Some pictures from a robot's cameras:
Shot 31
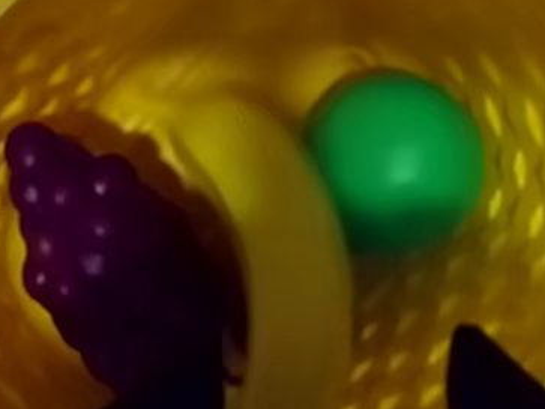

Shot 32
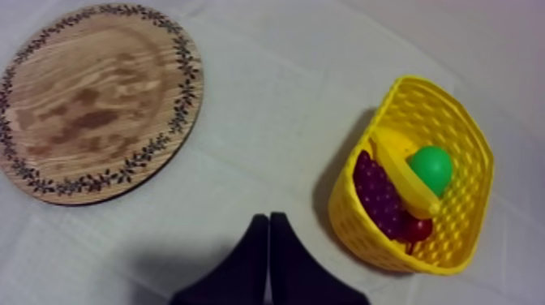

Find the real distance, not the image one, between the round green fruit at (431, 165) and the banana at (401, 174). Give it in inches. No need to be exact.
2
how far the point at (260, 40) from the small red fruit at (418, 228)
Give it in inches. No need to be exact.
13
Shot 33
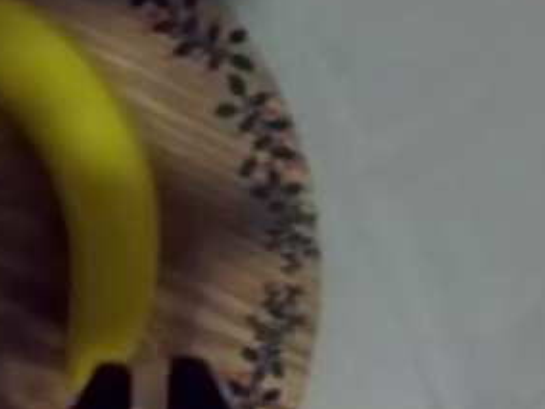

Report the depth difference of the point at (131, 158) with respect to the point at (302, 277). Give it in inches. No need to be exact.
-2
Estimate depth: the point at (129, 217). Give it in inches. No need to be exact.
9
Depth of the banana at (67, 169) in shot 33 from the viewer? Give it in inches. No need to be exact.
9
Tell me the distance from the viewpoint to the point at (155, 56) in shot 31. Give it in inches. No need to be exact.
8
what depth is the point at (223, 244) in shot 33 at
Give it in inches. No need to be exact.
11
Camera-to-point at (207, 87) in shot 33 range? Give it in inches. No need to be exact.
10
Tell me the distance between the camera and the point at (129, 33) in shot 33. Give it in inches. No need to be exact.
10
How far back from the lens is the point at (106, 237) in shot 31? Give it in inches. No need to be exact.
7
